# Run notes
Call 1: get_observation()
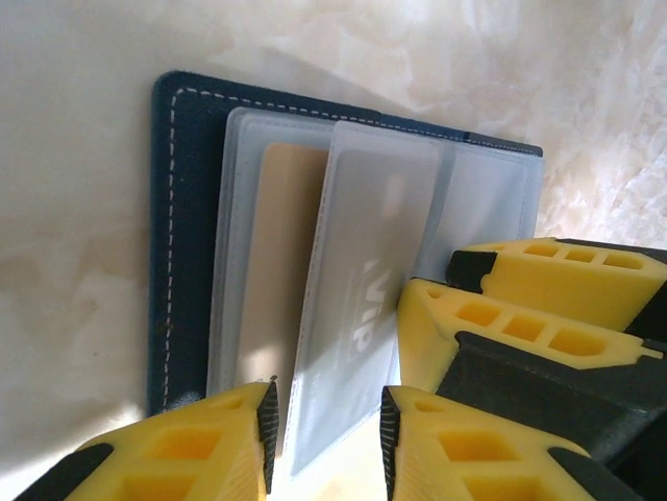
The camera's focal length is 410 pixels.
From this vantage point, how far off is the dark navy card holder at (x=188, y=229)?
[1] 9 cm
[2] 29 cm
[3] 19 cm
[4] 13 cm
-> [1] 9 cm
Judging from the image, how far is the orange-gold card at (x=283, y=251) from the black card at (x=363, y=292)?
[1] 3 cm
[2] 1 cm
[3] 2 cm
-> [1] 3 cm
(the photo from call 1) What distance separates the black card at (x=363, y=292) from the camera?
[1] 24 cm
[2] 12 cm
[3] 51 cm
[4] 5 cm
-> [2] 12 cm
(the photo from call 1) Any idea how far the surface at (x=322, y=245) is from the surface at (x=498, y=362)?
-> 5 cm.
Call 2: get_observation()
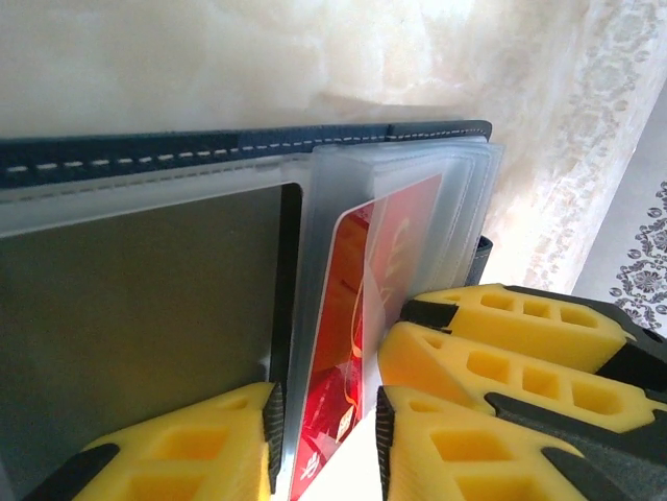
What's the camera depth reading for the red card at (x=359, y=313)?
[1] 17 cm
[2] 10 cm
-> [2] 10 cm
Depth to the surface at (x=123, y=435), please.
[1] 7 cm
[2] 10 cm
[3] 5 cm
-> [1] 7 cm
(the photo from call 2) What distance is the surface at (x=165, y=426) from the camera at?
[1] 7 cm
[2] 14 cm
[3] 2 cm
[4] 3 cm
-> [1] 7 cm
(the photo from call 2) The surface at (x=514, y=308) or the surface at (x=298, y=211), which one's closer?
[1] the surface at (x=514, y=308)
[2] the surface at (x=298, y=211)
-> [2] the surface at (x=298, y=211)
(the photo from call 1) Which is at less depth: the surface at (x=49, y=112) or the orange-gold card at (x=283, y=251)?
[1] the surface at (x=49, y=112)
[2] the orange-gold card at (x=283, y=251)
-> [1] the surface at (x=49, y=112)
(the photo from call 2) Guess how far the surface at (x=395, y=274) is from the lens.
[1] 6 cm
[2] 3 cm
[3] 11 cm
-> [3] 11 cm
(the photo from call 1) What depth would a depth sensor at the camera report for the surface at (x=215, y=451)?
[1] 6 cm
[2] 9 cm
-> [1] 6 cm
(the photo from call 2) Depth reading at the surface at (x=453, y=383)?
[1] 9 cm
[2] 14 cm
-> [1] 9 cm
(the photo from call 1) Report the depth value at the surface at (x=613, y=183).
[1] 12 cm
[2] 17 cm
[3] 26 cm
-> [3] 26 cm
